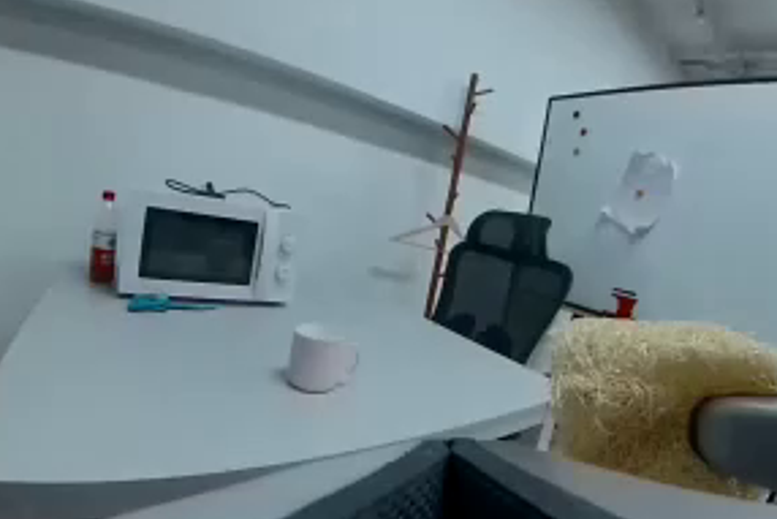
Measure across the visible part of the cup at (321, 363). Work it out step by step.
Real size ≈ 10.2 cm
Endpoints: (291, 348), (349, 378)
Size in the image = √((349 - 291)² + (378 - 348)²) = 65 px
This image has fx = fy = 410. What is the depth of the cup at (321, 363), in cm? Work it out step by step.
Depth = focal length × real size / size in the image = 410 × 10.2 / 65 = 64.3 cm
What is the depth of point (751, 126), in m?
1.089
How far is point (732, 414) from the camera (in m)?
0.103
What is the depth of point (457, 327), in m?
1.444
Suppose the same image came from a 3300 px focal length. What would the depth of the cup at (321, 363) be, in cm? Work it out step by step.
Depth = focal length × real size / size in the image = 3300 × 10.2 / 65 = 517.8 cm
